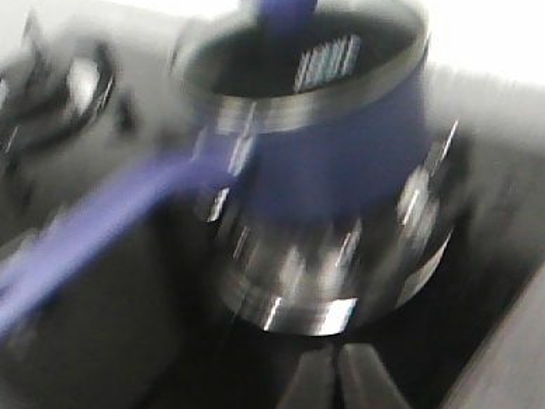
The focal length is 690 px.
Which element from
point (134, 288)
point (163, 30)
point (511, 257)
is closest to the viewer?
point (511, 257)

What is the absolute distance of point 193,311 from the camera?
1.648 feet

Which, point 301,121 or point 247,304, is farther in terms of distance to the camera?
point 247,304

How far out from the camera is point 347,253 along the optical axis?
46.2 centimetres

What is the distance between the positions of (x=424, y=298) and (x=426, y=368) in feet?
0.195

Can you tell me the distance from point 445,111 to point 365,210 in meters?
0.241

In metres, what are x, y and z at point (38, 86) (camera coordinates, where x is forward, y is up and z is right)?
(0.768, 0.125, -0.247)

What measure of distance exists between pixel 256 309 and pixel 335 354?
0.378 metres

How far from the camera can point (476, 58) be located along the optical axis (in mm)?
661

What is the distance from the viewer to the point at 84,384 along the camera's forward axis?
0.470m

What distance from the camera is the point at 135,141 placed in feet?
2.322

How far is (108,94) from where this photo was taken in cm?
77.8

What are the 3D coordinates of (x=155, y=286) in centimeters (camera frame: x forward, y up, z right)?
(53.2, -6.2, -8.8)

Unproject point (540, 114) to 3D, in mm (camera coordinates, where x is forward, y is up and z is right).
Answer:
(598, 81, 239)

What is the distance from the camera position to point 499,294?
44.8 cm

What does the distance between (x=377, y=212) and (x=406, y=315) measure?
0.073m

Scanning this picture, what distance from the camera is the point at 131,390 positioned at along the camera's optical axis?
456mm

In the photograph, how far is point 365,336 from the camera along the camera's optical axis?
449mm

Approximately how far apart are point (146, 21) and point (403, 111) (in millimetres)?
608

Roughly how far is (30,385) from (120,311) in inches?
2.99

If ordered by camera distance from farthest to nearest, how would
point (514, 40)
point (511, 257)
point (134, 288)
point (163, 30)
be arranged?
point (163, 30)
point (514, 40)
point (134, 288)
point (511, 257)

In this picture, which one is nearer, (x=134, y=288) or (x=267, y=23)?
(x=267, y=23)
